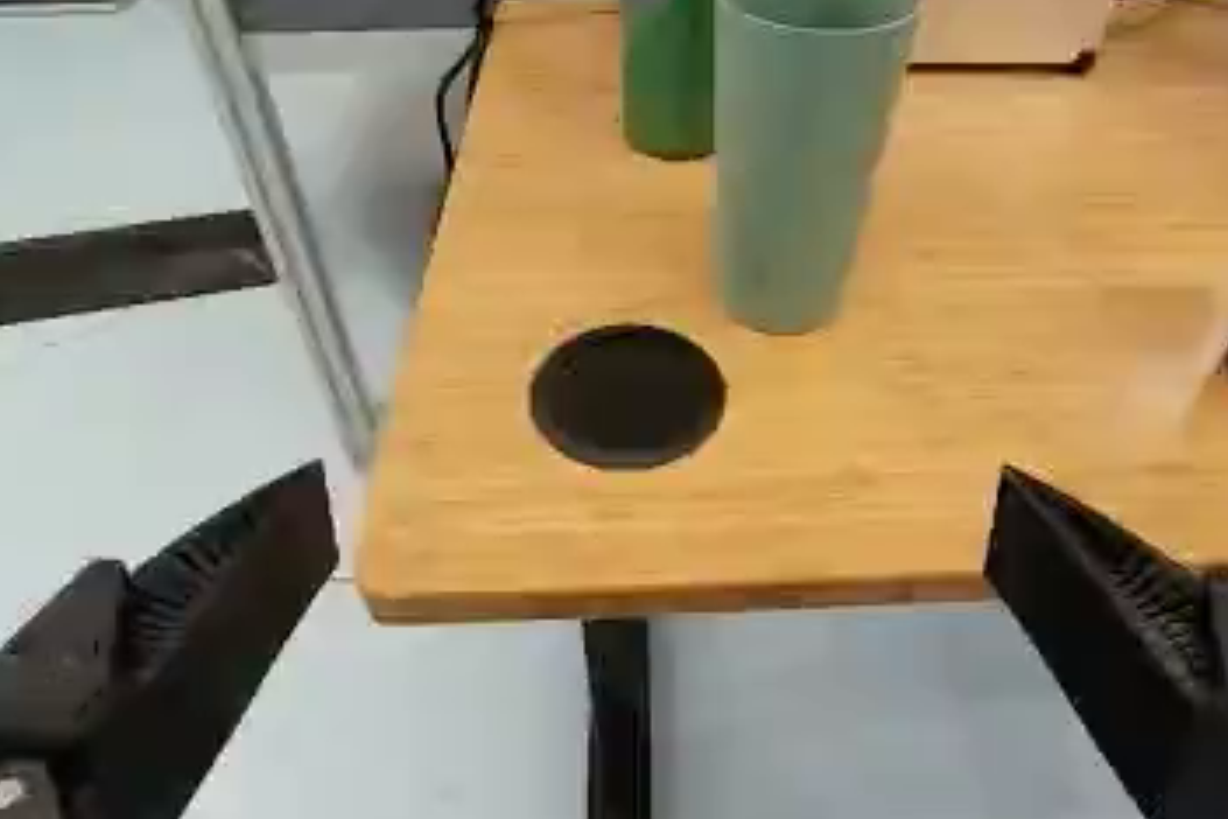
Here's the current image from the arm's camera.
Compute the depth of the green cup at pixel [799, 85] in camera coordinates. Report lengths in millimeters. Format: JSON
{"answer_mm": 336}
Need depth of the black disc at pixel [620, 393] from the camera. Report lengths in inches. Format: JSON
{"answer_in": 15.9}
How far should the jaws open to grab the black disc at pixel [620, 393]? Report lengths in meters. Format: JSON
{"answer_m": 0.091}
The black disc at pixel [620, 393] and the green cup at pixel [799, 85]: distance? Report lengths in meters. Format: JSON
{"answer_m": 0.166}
